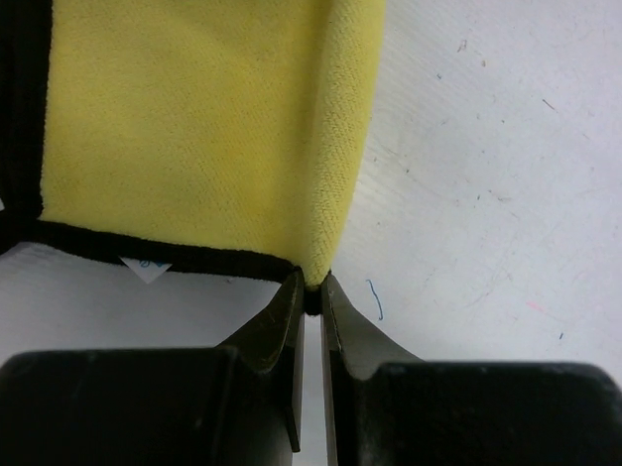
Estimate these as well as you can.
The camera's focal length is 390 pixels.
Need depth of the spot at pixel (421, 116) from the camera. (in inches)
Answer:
7.6in
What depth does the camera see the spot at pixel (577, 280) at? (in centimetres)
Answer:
23.8cm
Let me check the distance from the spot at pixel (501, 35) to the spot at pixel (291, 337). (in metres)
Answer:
0.196m
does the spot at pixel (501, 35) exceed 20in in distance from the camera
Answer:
nope
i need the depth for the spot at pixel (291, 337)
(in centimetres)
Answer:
9.0cm
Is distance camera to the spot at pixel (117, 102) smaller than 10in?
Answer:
yep
